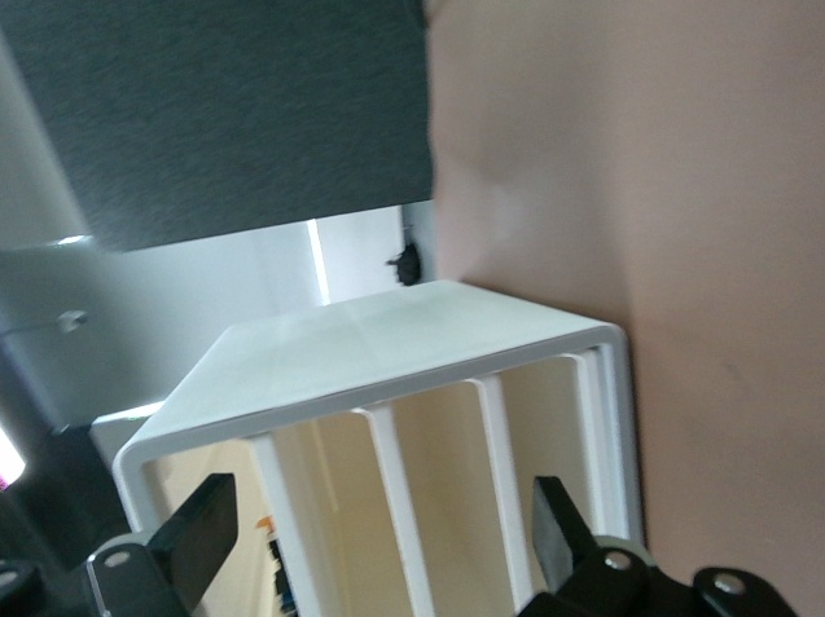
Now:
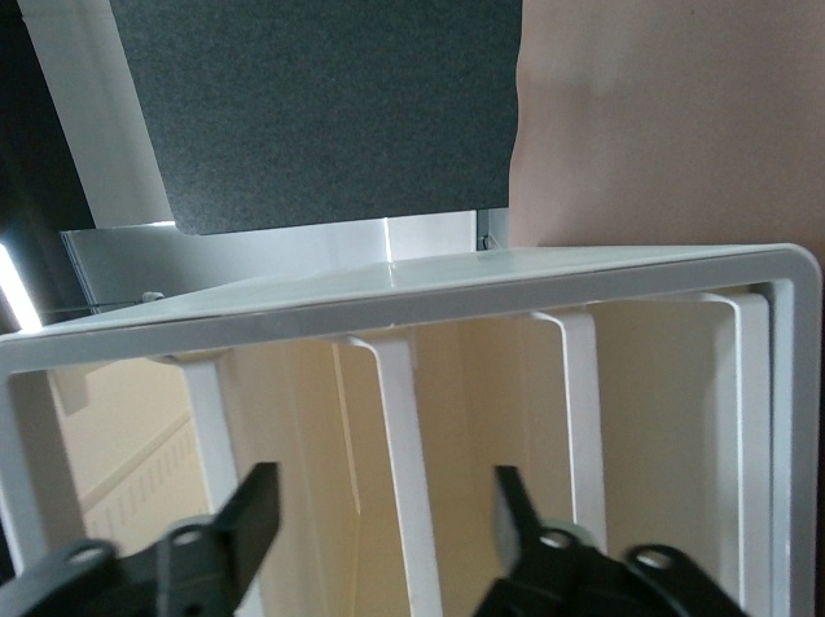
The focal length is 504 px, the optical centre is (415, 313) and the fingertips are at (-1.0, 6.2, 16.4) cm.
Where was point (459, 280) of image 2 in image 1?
[417, 364]
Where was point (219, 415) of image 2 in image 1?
[276, 468]
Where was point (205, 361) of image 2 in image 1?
[263, 435]
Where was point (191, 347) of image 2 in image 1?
[258, 430]
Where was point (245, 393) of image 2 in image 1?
[282, 448]
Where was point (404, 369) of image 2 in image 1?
[389, 423]
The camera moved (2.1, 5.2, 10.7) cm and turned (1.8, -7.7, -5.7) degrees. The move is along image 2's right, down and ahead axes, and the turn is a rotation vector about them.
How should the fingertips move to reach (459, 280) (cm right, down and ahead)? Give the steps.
Match in image 1: (417, 364)
Lens distortion: small
Corrected for the turn = (417, 364) rotated by (-1.8, 7.7, 5.7) degrees = (479, 384)
Parallax in y = 384 − 280 = 104 px
Pixels from centre = 384 − 313 = 71 px
Depth = (focal length × move down − pixels from centre × move ahead) ÷ parallax = (504 × 5.2 − 71 × 10.7) ÷ 104 = (2620.8 − 759.7) ÷ 104 = 1861.1 ÷ 104 = 17.9 cm
Right of the camera = (x − centre x) × depth ÷ focal length = (459 − 415) × 17.9 ÷ 504 = 1.6 cm
Down from the camera = (y − centre y) × depth ÷ focal length = (280 − 313) × 17.9 ÷ 504 = -1.2 cm
Offset = (right, down, depth) − fingertips = (1.6, -1.2, 17.9) − (-1.0, 6.2, 16.4) = (2.6, -7.4, 1.5) cm
Between the fingers? no
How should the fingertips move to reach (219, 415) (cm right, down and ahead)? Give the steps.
Match in image 1: (276, 468)
Lens distortion: small
Corrected for the turn = (276, 468) rotated by (-1.8, 7.7, 5.7) degrees = (331, 470)
Parallax in x = 331 − 219 = 112 px
Pixels from centre = 331 − 415 = -84 px
Depth = (focal length × move right − pixels from centre × move ahead) ÷ parallax = (504 × 2.1 − (-84) × 10.7) ÷ 112 = (1058.4 − (-898.8)) ÷ 112 = 1957.2 ÷ 112 = 17.5 cm
Right of the camera = (x − centre x) × depth ÷ focal length = (219 − 415) × 17.5 ÷ 504 = -6.8 cm
Down from the camera = (y − centre y) × depth ÷ focal length = (415 − 313) × 17.5 ÷ 504 = 3.5 cm
Offset = (right, down, depth) − fingertips = (-6.8, 3.5, 17.5) − (-1.0, 6.2, 16.4) = (-5.8, -2.7, 1.1) cm
Between the fingers? no
